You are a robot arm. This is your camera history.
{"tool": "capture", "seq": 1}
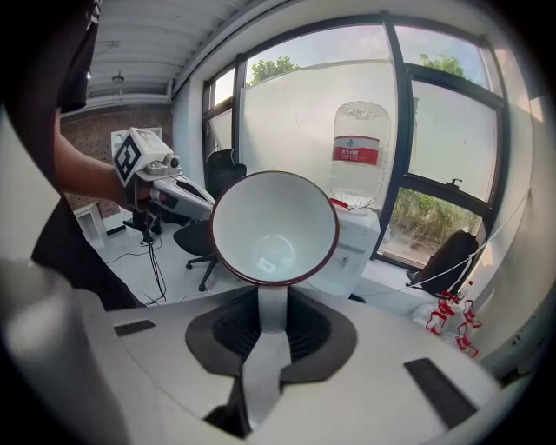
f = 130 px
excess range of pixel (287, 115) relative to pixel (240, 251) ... 1.014 metres
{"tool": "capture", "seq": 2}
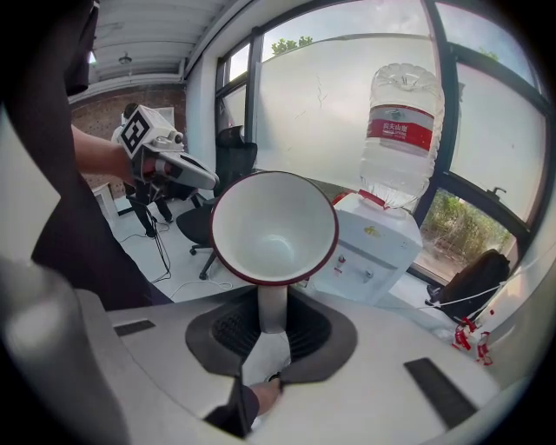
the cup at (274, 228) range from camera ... 0.107 metres
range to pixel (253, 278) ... 0.078 metres
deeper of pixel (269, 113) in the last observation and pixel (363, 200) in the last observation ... pixel (269, 113) in the last observation
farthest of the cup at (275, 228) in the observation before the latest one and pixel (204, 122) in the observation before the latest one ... pixel (204, 122) in the observation before the latest one
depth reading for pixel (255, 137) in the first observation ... 1.425 metres
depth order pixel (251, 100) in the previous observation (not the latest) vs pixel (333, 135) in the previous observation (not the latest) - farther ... pixel (251, 100) in the previous observation (not the latest)
